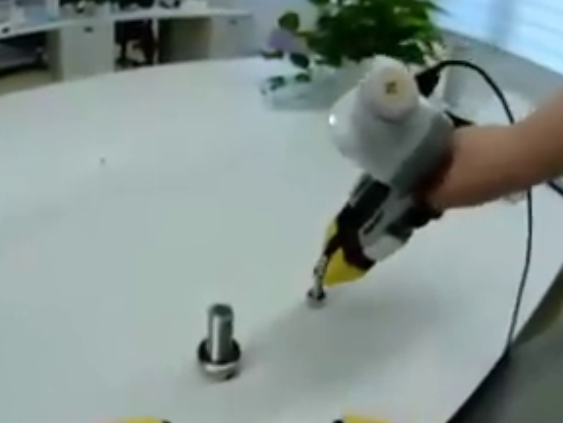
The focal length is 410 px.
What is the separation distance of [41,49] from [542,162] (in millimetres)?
5466

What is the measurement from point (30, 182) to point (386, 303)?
53.2cm

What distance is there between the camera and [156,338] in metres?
0.346

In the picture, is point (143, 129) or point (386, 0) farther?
point (386, 0)

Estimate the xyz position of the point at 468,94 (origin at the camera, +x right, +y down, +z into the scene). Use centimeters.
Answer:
(61.1, -38.4, 121.4)

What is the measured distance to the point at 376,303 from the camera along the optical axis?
0.422m

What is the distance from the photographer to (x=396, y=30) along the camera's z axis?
0.928 meters

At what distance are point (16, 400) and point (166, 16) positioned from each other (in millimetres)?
3282

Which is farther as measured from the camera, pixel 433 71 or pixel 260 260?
pixel 260 260

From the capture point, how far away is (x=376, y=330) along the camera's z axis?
0.387m

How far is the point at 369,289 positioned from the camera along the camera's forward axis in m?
0.439

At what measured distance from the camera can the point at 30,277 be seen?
15.09 inches

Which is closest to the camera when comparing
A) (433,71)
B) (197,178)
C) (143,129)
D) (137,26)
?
(433,71)

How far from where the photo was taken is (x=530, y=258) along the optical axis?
1.767ft

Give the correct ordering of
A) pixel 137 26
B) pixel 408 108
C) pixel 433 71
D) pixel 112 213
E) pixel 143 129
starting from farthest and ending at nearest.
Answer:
pixel 137 26
pixel 143 129
pixel 112 213
pixel 433 71
pixel 408 108

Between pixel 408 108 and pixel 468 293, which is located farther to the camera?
pixel 468 293

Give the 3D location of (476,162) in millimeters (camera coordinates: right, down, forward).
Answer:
(140, -36, 273)

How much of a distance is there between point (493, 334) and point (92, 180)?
573 mm

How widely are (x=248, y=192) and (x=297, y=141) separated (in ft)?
0.757

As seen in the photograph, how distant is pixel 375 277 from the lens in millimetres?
458

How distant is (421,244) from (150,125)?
549 millimetres

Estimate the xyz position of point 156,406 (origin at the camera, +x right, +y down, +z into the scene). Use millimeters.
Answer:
(-96, 152, 287)

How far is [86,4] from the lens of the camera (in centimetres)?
297.3
